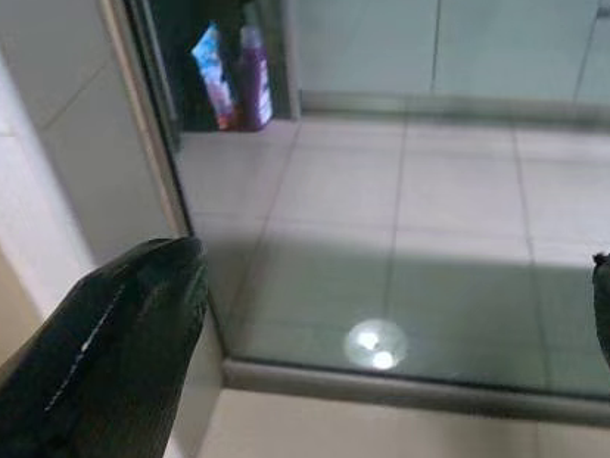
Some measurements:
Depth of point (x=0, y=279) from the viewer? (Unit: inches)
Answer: I'd say 23.3 in.
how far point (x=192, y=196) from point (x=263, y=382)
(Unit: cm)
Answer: Approximately 33.7 cm.
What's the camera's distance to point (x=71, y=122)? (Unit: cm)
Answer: Looks like 52.7 cm.
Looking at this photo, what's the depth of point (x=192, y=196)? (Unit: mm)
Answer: It's roughly 862 mm from the lens.
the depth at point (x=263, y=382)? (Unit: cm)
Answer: Depth: 99.7 cm.
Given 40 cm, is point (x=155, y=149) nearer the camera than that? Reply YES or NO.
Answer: NO
